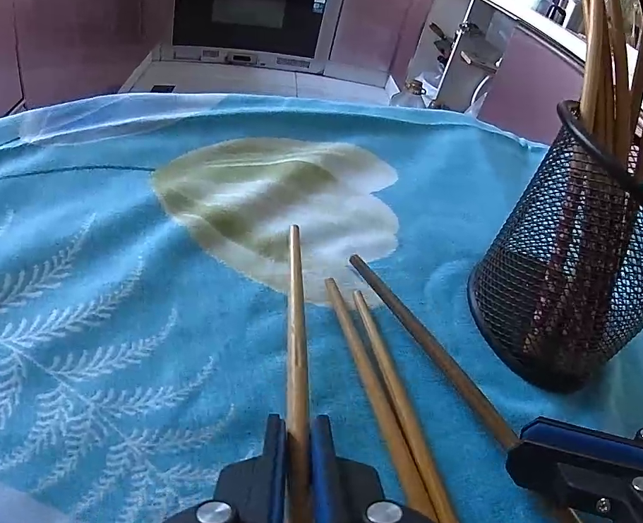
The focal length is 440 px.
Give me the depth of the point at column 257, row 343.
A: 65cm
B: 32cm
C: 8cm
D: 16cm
D

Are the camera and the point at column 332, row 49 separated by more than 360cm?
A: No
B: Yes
A

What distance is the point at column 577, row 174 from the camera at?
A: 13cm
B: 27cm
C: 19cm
A

